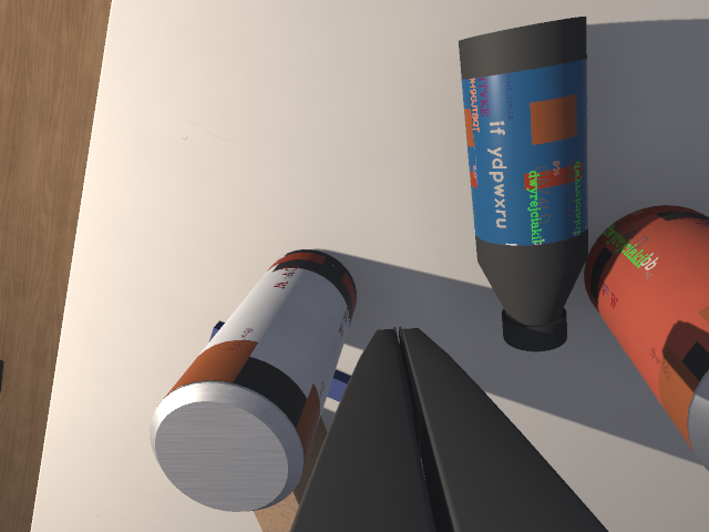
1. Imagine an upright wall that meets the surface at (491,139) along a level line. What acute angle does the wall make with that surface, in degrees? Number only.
49
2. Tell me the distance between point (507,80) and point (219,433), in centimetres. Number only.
16.2
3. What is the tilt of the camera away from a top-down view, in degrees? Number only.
23
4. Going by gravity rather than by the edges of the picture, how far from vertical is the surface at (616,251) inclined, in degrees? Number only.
0
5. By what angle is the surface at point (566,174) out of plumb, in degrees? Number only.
61
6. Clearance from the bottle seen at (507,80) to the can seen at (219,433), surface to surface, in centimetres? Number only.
6.7
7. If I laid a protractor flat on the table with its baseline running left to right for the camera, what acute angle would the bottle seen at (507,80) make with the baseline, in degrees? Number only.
80
